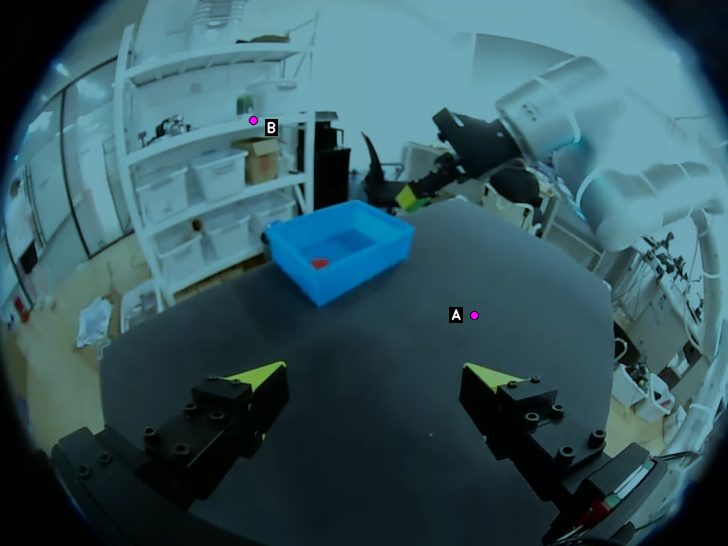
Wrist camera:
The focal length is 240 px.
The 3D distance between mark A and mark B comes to 1407mm.
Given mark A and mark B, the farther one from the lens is mark B.
